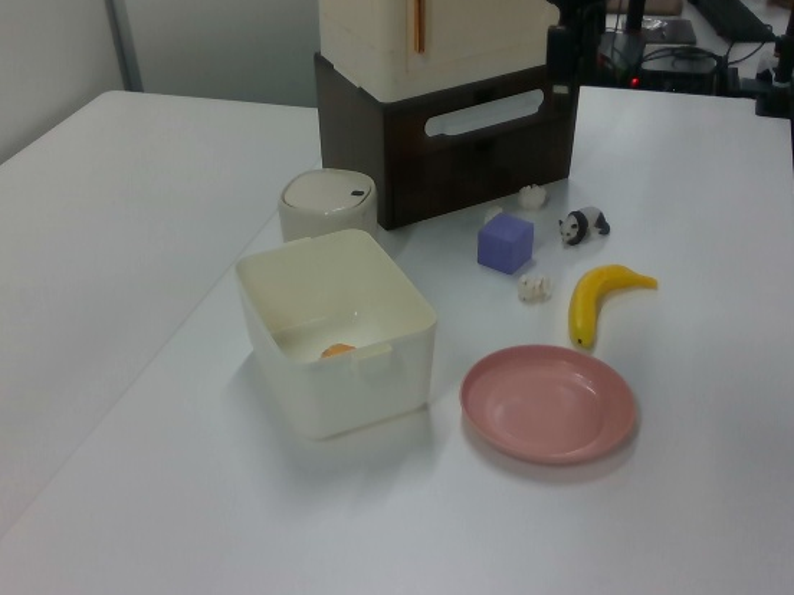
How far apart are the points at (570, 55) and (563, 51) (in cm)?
0.9
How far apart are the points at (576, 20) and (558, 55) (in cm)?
4.3
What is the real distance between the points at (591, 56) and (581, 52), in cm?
9.0
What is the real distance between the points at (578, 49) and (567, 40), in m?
0.040
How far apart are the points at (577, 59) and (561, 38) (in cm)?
4.3
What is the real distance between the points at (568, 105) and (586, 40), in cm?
7.1
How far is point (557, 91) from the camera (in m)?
0.974
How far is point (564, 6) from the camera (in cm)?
93.3
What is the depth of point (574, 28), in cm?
93.8
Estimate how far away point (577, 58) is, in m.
0.955
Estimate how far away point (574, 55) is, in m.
0.957
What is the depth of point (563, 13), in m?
0.939
